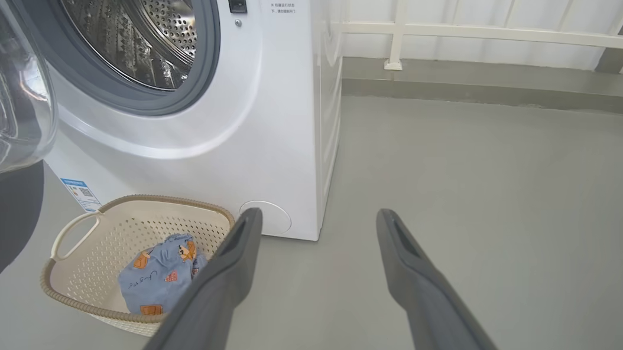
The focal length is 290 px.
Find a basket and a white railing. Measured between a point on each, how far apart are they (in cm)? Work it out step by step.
Basket: pixel (139, 219), depth ~ 60.9 cm
White railing: pixel (399, 29), depth ~ 112.9 cm
Difference in the image plane ~ 99.3 cm
Depth difference = 112.9 - 60.9 = 52.0 cm
Straight-line distance = sqrt(difference in the image plane**2 + depth difference**2) = sqrt(99.3**2 + 52.0**2) = 112.1 cm
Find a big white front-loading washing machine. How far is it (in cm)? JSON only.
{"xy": [223, 61], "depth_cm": 41.1}
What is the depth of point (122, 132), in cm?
53.3
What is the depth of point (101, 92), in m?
0.491
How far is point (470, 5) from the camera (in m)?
1.094
